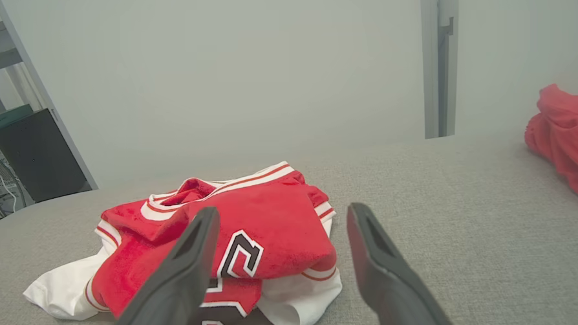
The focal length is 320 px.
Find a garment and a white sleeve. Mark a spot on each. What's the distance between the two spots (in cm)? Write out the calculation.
Garment: at (275, 271), depth ≈ 19.3 cm
White sleeve: at (297, 295), depth ≈ 22.7 cm
Difference in the image plane ≈ 3.1 cm
Depth difference = 22.7 - 19.3 = 3.4 cm
Distance = sqrt(difference in the image plane^2 + depth difference^2) = sqrt(3.1^2 + 3.4^2) = 4.6 cm
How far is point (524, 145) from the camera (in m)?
0.391
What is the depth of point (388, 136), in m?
0.771
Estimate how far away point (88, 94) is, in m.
0.846
